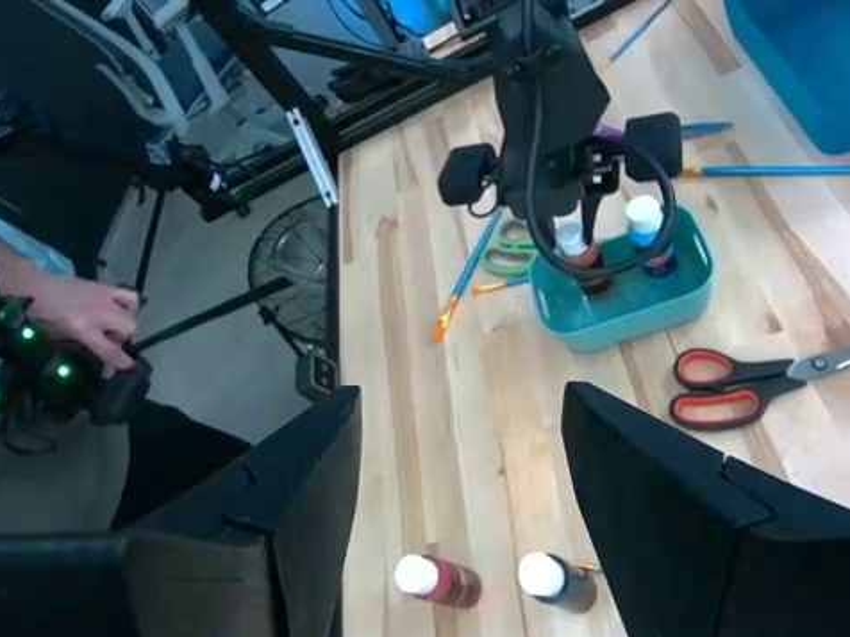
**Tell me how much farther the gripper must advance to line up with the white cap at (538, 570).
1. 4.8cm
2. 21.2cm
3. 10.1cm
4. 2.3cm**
2

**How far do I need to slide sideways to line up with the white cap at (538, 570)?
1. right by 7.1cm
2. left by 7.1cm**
1

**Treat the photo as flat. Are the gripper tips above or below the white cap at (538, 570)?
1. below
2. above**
2

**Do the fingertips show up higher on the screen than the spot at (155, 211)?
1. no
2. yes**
1

